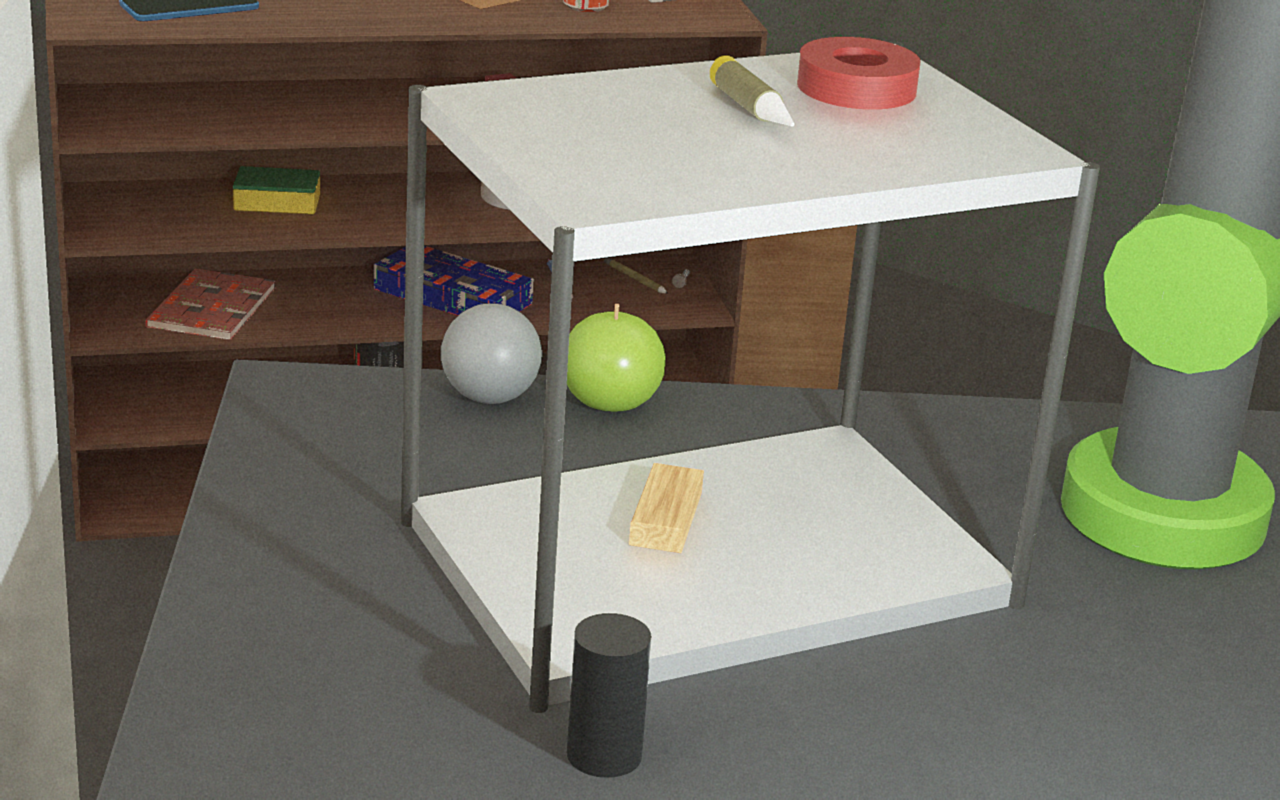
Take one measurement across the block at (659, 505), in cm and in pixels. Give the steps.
True size ≈ 3.5 cm
Opposite edges: (640, 499), (693, 516)
Size in pixels = √((693 − 640)² + (516 − 499)²) = 56 px
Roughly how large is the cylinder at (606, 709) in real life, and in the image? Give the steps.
True size ≈ 8.4 cm
Opposite edges: (602, 777), (614, 613)
Size in pixels = √((614 − 602)² + (777 − 613)²) = 164 px
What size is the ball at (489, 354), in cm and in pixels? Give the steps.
True size ≈ 6.5 cm
Opposite edges: (456, 388), (526, 318)
Size in pixels = √((526 − 456)² + (388 − 318)²) = 99 px
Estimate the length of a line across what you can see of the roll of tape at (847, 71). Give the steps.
True size ≈ 6.6 cm
Opposite edges: (799, 65), (917, 80)
Size in pixels = √((917 − 799)² + (80 − 65)²) = 119 px
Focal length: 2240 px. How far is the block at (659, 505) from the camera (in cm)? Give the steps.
Depth = focal length × true size ÷ size in pixels = 2240 × 3.5 ÷ 56 = 140.0 cm
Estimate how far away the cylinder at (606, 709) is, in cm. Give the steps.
Depth = focal length × true size ÷ size in pixels = 2240 × 8.4 ÷ 164 = 114.7 cm
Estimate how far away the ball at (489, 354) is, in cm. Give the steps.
Depth = focal length × true size ÷ size in pixels = 2240 × 6.5 ÷ 99 = 147.1 cm
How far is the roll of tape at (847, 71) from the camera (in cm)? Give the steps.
Depth = focal length × true size ÷ size in pixels = 2240 × 6.6 ÷ 119 = 124.2 cm
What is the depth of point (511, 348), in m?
1.465
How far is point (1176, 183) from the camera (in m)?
1.306
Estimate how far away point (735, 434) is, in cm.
148.7
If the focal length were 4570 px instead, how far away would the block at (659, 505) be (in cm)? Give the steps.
Depth = focal length × true size ÷ size in pixels = 4570 × 3.5 ÷ 56 = 285.6 cm
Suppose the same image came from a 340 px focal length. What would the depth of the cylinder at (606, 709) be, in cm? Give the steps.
Depth = focal length × true size ÷ size in pixels = 340 × 8.4 ÷ 164 = 17.4 cm
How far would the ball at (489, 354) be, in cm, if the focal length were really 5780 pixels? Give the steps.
Depth = focal length × true size ÷ size in pixels = 5780 × 6.5 ÷ 99 = 379.5 cm
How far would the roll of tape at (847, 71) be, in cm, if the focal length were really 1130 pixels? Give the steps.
Depth = focal length × true size ÷ size in pixels = 1130 × 6.6 ÷ 119 = 62.7 cm
